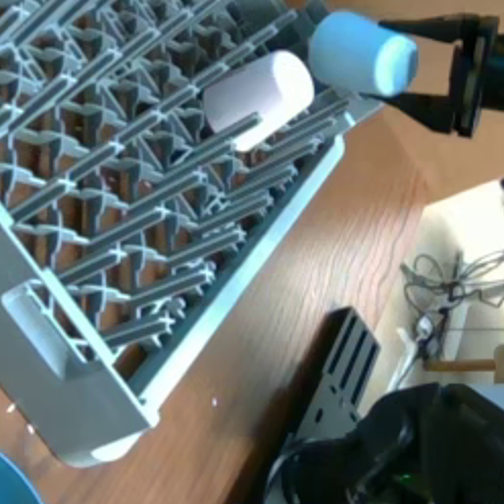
how long the light blue cup located at [360, 54] in real life 0.100 metres
the light blue cup located at [360, 54] how wide 0.066 metres
Depth to the light blue cup located at [360, 54], please. 0.620 metres
